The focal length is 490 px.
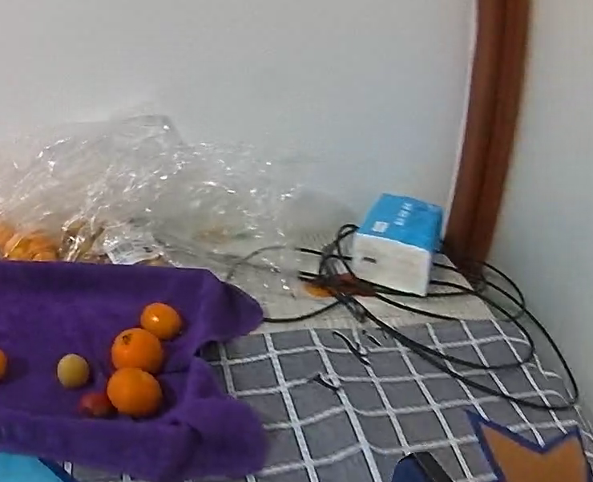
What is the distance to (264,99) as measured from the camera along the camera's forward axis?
592 millimetres

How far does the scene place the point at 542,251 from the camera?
56.8cm

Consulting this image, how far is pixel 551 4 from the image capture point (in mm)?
498

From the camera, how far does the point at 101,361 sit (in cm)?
38.4

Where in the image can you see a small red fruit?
(95, 404)

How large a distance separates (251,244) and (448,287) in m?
0.239

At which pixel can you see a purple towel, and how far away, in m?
[46, 296], 0.450 m

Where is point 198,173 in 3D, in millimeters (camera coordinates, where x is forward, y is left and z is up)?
(537, 106, 75)

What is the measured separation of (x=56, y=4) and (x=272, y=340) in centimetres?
44.6

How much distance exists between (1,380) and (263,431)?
0.729ft

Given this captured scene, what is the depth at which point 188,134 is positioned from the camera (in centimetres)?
58.7

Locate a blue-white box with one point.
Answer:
(398, 244)

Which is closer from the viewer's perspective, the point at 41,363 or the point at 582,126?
the point at 41,363

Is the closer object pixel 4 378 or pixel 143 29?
pixel 4 378

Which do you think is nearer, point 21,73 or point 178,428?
point 178,428

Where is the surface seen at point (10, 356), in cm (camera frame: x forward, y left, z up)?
(37.0, 24.7, -9.7)

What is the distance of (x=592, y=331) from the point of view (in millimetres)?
468

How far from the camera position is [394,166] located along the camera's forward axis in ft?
2.195

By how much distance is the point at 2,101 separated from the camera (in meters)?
0.508

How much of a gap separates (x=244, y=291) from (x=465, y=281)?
0.293 meters
